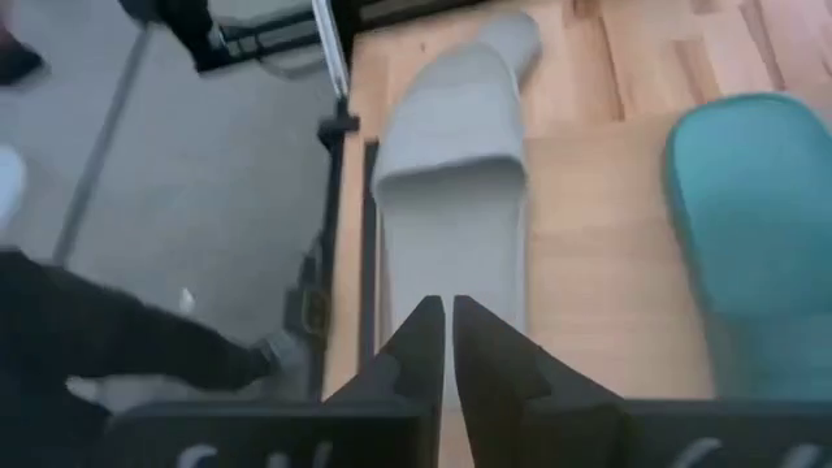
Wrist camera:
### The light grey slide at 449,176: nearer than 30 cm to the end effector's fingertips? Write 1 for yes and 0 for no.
1

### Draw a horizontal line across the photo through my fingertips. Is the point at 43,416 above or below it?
below

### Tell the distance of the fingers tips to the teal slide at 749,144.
23.3 cm

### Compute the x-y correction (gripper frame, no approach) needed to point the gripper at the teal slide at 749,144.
right 18.1 cm, then up 2.1 cm

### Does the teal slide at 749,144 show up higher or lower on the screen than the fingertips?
higher

